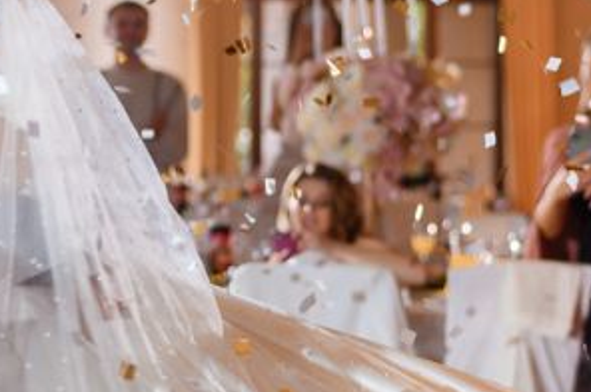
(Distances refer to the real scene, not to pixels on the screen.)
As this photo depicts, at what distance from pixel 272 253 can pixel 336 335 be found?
7.68 ft

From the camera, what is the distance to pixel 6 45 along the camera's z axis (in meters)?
2.21

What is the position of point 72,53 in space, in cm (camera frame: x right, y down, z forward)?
(-29, -18, 222)

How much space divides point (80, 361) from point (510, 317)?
2.59 metres

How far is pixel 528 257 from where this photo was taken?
15.6 feet

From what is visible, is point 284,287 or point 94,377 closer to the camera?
point 94,377

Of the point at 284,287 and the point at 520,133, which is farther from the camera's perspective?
the point at 520,133

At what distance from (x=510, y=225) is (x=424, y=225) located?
3.47ft

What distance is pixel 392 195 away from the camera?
619 cm

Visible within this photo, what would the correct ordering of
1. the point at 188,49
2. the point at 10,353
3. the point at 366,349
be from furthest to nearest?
1. the point at 188,49
2. the point at 366,349
3. the point at 10,353

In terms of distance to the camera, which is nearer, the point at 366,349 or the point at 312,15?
the point at 366,349

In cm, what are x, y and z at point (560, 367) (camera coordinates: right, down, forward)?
(68, 44, 456)

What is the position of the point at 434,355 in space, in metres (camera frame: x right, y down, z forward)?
(0.38, 0.44, 4.86)

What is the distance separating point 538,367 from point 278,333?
91.1 inches

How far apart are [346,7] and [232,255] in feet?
14.1

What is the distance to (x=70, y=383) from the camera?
2.02m

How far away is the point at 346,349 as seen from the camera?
235 centimetres

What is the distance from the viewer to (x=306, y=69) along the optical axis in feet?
22.4

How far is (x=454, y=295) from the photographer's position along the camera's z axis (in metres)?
4.57

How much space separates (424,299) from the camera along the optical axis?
16.5 ft

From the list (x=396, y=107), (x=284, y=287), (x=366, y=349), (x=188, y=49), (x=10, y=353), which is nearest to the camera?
(x=10, y=353)

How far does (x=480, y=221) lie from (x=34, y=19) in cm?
436

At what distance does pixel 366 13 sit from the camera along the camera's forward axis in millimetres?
9180
